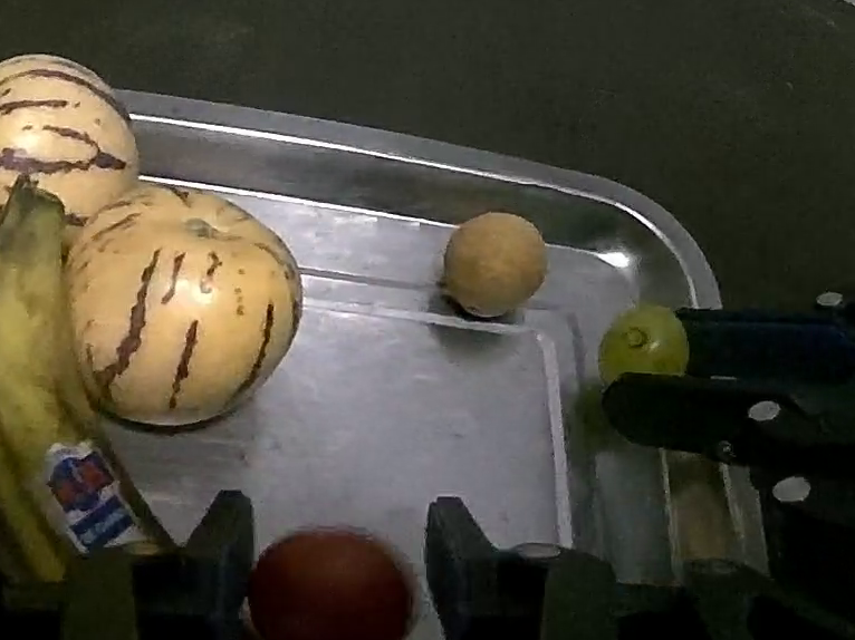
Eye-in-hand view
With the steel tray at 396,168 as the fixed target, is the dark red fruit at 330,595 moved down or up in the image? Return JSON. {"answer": "up"}
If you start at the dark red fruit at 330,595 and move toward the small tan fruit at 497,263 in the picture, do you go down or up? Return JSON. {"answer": "up"}
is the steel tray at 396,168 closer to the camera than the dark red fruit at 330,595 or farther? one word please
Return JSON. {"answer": "farther"}
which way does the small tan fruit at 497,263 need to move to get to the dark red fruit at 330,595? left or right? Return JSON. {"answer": "left"}
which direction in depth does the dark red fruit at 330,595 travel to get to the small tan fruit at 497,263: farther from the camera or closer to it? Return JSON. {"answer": "farther"}
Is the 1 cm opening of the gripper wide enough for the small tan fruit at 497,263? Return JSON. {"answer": false}
